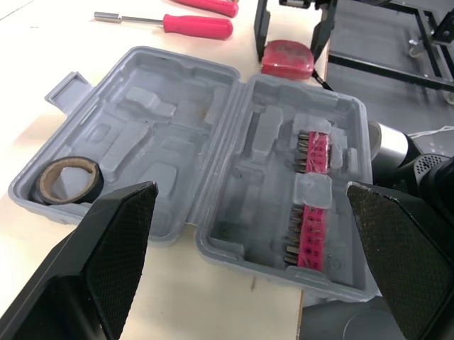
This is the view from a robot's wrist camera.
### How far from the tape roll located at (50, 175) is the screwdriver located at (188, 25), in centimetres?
25.1 centimetres

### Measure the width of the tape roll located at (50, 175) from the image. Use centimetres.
4.6 centimetres

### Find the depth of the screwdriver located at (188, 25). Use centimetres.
35.0 centimetres

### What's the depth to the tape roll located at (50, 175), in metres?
0.203 metres

